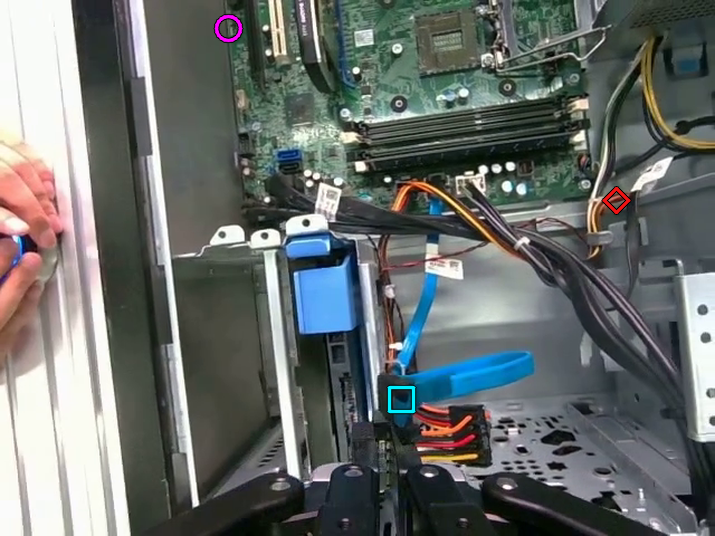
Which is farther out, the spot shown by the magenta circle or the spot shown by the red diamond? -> The spot shown by the magenta circle
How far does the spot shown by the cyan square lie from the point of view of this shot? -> 13.9 centimeters
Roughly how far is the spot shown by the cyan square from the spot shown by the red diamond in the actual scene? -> 21.5 centimeters
